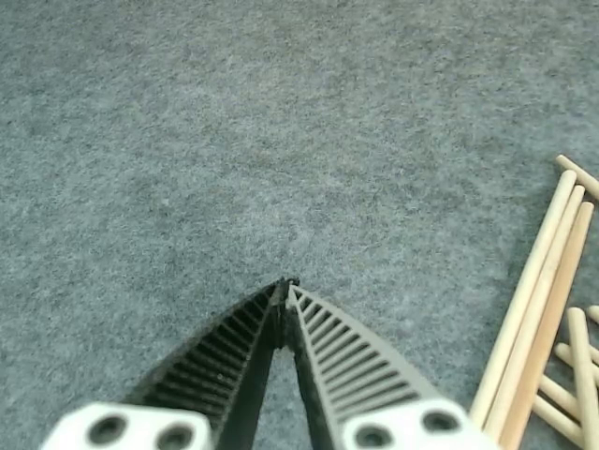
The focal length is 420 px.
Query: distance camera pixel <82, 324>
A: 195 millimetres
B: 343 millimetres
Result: A
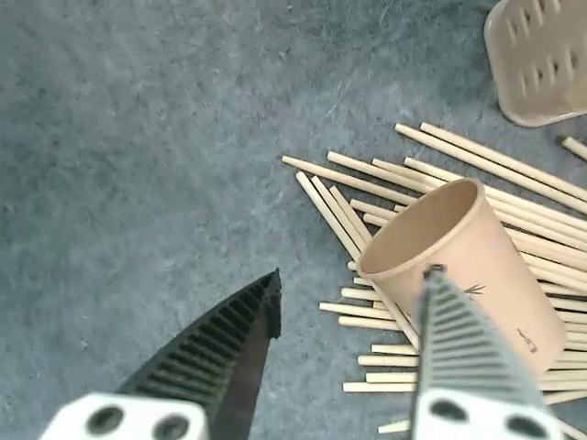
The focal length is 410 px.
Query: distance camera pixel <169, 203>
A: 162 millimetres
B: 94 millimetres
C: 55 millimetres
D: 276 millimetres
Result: D
